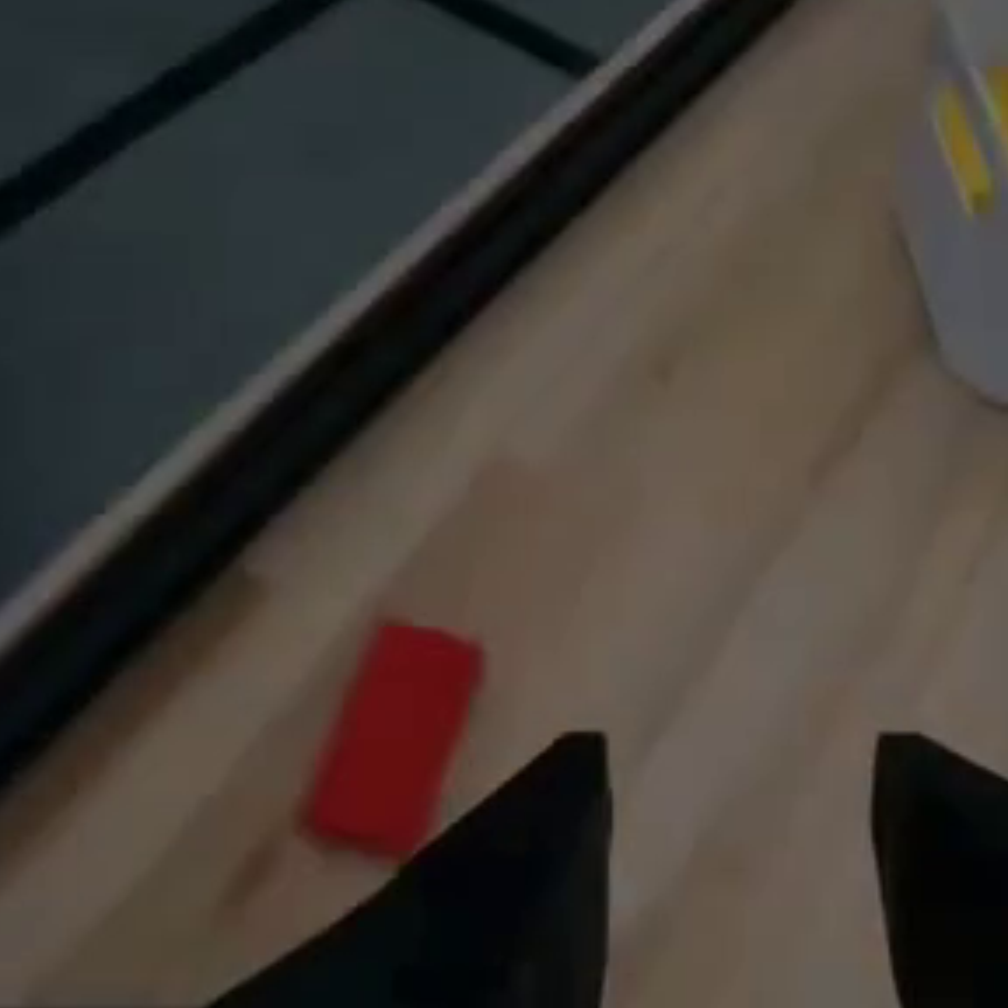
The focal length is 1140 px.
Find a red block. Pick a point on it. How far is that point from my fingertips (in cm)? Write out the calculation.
Where the fingertips would meet: at (750, 793), depth ≈ 11.0 cm
Red block: at (376, 792), depth ≈ 28.8 cm
Forward = object depth - fingertip depth = 28.8 - 11.0 = 17.8 cm
Right of the fingertips ≈ -7.9 cm
Down from the fingertips ≈ 3.1 cm
Distance = sqrt(forward^2 + right^2 + down^2) = sqrt(17.8^2 + (-7.9)^2 + 3.1^2) = 19.7 cm
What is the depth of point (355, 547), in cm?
34.0
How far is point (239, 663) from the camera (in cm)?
31.8
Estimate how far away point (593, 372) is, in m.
0.38
